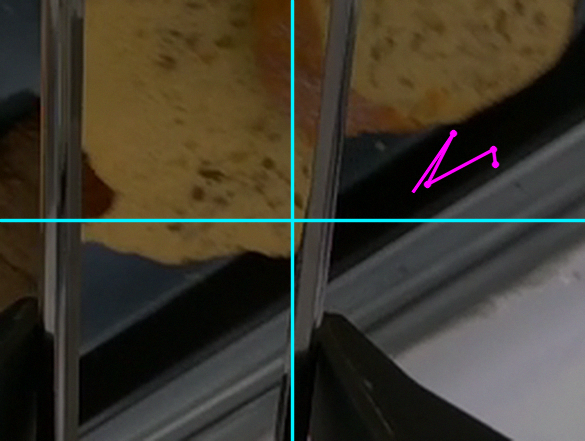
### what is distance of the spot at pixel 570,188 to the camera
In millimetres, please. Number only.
369

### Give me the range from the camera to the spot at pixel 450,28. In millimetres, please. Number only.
267

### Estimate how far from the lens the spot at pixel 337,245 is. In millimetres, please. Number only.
318

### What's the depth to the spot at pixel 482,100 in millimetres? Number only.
283

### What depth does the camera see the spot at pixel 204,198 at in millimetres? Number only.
282

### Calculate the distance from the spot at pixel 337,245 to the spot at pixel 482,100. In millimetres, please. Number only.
72

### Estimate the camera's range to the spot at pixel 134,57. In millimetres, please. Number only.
252

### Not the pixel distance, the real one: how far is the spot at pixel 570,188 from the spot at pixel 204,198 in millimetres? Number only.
165

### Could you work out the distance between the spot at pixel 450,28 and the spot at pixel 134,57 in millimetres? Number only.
94

